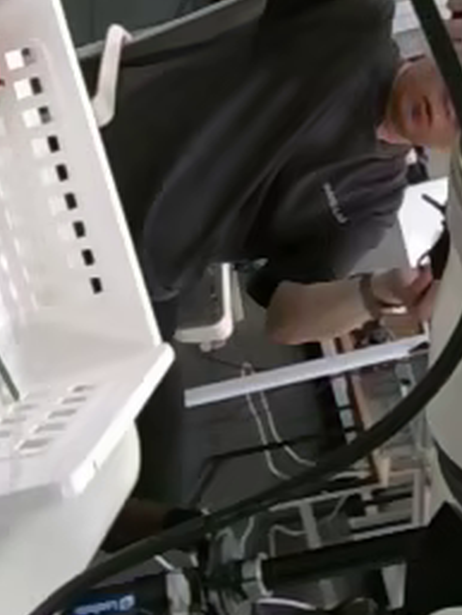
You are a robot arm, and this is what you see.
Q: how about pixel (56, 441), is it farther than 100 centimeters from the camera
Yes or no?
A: no
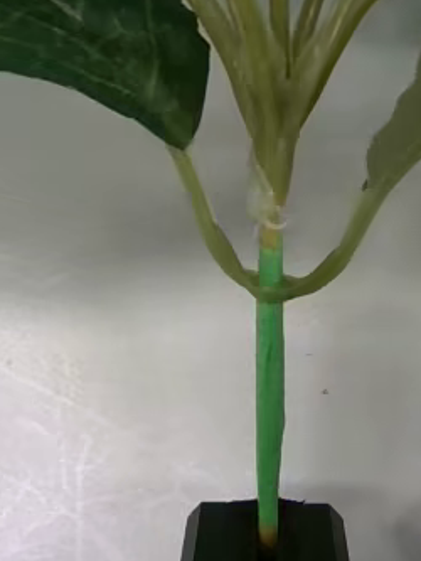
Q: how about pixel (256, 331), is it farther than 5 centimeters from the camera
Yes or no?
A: yes
